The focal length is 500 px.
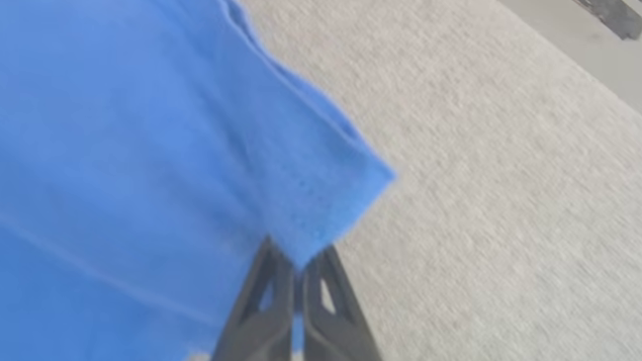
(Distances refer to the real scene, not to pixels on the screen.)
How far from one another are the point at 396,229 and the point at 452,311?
0.140 feet

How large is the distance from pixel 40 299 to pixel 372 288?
134 millimetres

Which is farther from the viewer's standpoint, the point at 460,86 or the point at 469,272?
the point at 460,86

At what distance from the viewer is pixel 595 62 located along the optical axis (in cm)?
72.4

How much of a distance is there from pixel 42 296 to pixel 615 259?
10.02 inches

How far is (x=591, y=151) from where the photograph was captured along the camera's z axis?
0.259 m

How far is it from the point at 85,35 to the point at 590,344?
0.257 m

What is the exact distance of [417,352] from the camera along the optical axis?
8.36 inches

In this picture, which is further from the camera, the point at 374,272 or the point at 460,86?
the point at 460,86

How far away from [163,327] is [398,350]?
0.320 feet

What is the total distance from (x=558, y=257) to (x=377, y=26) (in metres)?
0.137

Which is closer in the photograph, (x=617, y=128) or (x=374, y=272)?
(x=374, y=272)

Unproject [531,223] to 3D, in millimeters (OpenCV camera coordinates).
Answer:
(97, 20, 239)

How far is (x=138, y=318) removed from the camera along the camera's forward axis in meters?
0.191

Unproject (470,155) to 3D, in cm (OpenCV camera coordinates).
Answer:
(7.0, -1.1, 24.0)

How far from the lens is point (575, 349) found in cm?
23.0

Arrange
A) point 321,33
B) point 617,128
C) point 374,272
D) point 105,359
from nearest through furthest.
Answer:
1. point 105,359
2. point 374,272
3. point 321,33
4. point 617,128

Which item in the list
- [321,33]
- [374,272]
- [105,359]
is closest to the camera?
[105,359]

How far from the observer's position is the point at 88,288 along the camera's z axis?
189 mm

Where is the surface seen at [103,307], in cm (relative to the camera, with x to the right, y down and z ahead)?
(-8.5, 5.0, 18.9)

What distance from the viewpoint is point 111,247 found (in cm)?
18.5

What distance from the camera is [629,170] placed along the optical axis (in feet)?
0.860

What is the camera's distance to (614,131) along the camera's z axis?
26.8 centimetres
